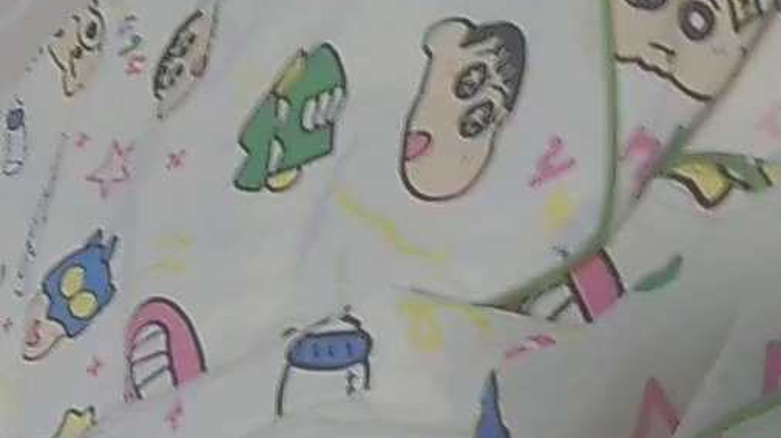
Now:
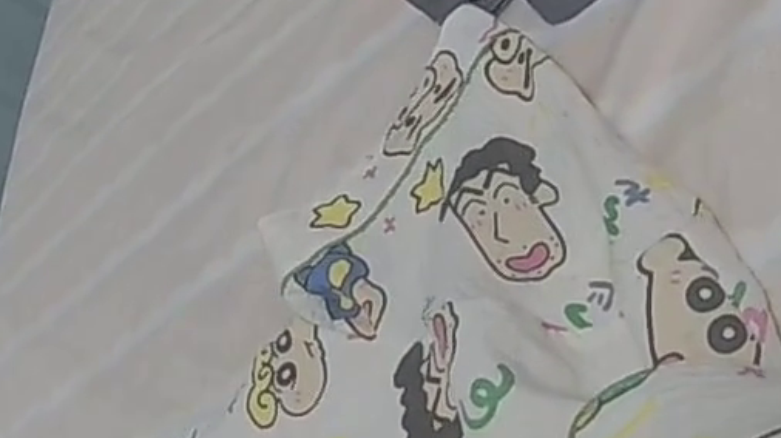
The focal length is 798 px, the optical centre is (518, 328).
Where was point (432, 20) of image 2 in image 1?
out of view
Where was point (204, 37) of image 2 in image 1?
out of view
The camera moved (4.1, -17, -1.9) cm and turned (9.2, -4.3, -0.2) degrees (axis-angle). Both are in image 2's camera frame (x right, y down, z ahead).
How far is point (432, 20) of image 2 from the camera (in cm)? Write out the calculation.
Match in image 1: out of view, so can't triangulate
Depth ≈ 36.1 cm
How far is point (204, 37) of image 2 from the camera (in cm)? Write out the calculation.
Match in image 1: out of view, so can't triangulate
Depth ≈ 53.7 cm
